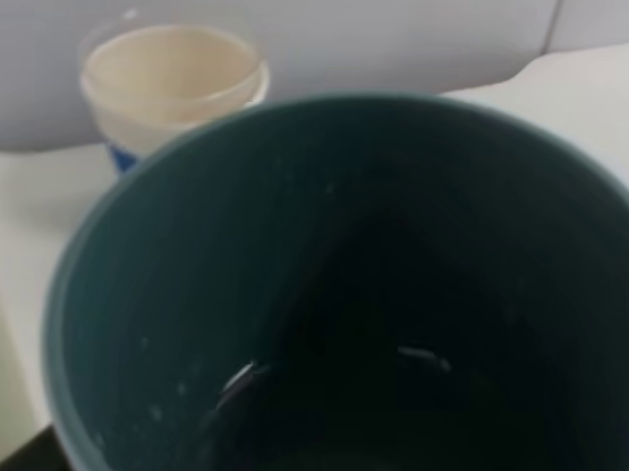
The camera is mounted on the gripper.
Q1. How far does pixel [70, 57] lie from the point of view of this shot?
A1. 39.7 cm

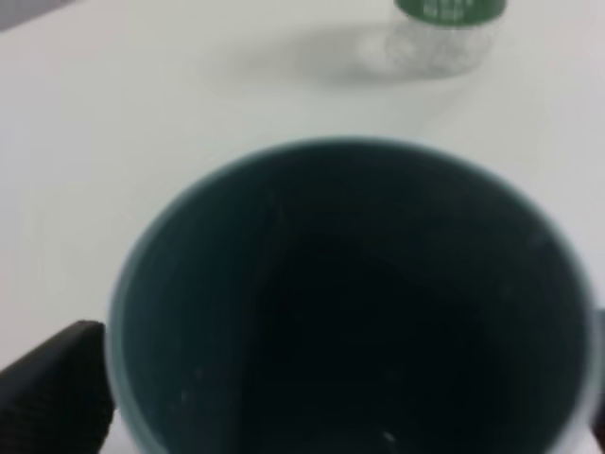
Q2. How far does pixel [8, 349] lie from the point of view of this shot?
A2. 24.8 cm

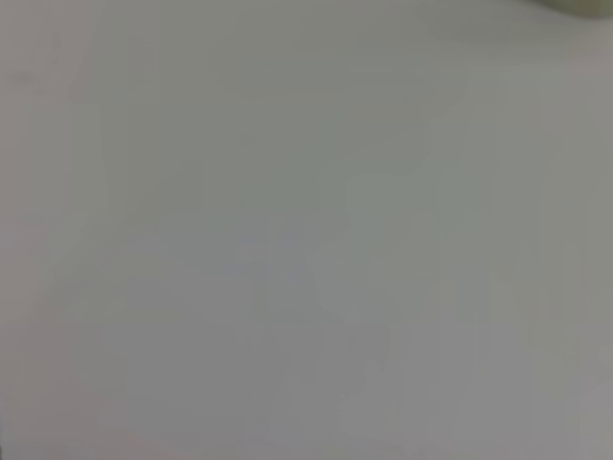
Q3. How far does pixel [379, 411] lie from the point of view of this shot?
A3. 34.5 cm

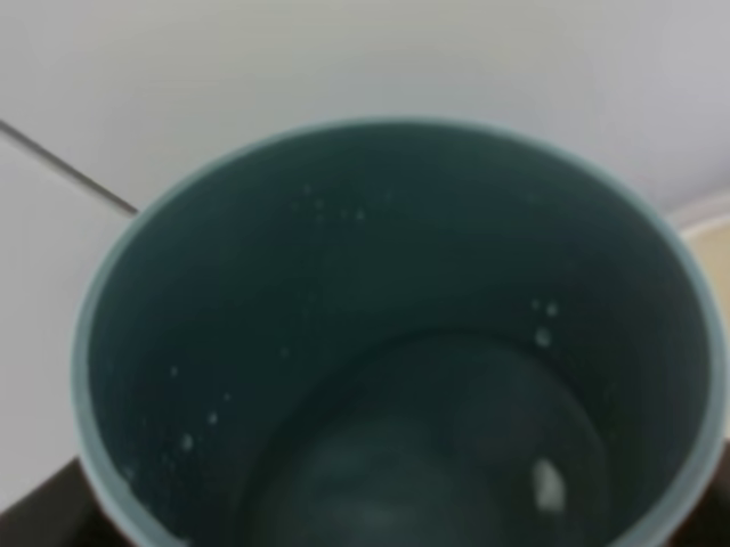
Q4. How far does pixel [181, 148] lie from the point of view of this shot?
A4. 21.4 cm

